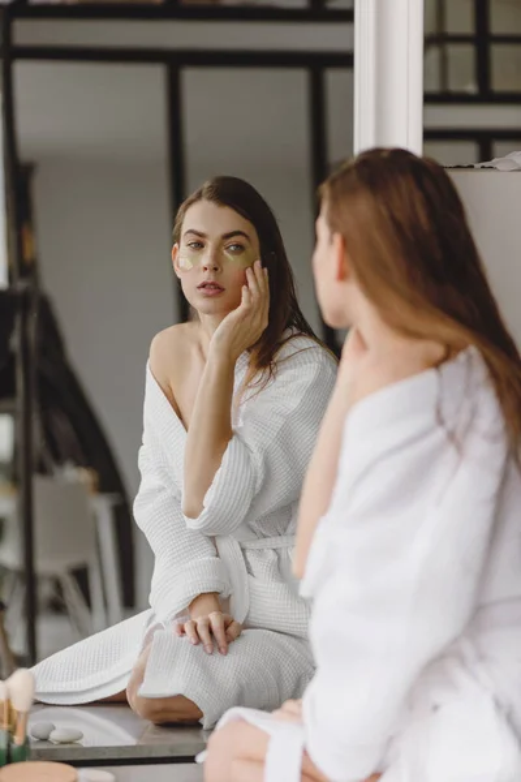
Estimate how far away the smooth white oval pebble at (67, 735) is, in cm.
288.9
